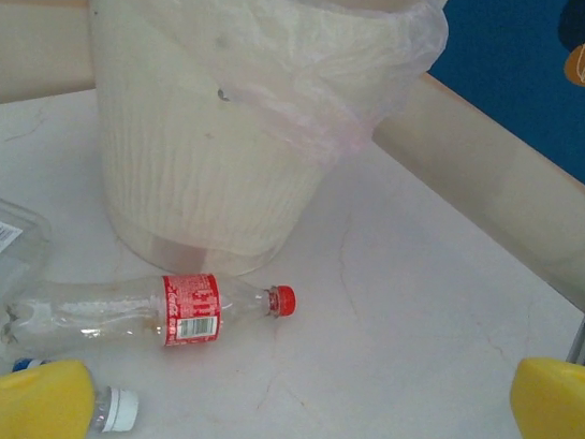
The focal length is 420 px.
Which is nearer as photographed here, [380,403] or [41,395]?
[41,395]

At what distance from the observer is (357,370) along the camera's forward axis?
0.432m

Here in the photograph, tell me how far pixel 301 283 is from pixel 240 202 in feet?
0.543

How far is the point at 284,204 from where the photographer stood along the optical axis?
1.264 ft

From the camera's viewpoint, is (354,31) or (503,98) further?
(503,98)

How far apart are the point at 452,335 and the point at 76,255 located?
1.409 ft

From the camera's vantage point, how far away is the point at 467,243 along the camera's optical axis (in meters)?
0.641

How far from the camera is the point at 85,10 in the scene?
534mm

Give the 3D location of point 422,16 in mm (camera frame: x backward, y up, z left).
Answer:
(-288, 139, -89)

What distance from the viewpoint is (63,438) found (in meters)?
0.083

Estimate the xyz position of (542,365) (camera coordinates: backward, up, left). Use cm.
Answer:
(-8.4, -3.0, -5.1)

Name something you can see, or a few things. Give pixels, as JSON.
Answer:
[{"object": "red-labelled clear bottle", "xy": [165, 310]}]

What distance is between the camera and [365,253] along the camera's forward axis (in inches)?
21.73

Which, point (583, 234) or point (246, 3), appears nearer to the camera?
point (246, 3)

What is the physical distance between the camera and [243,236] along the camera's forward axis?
1.314 ft

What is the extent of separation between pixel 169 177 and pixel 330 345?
23.9cm

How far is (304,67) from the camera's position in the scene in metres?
0.245

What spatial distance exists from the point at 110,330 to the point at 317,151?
223 mm
